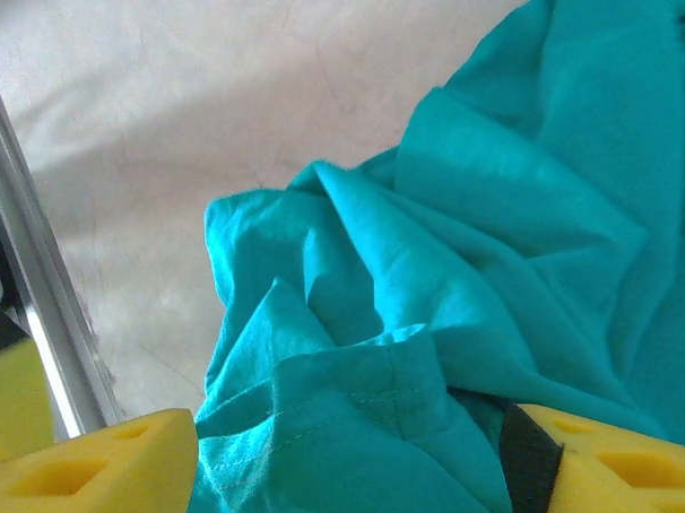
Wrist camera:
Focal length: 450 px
**Question:** Check if the surface at (79, 276) is closer to camera than the surface at (659, 45).
**Answer:** No.

**Question:** the surface at (305, 363) vs the surface at (573, 436), which is further away
**Answer:** surface at (305, 363)

**Question:** how far away is the surface at (569, 215) from the camera in this shot
[m] Digits only.
**Answer:** 0.157

**Question:** Depth to the surface at (404, 63), please. [m] Digits only.
**Answer:** 0.269

**Question:** Find the depth of the surface at (545, 346). [m] Digits only.
**Answer:** 0.138

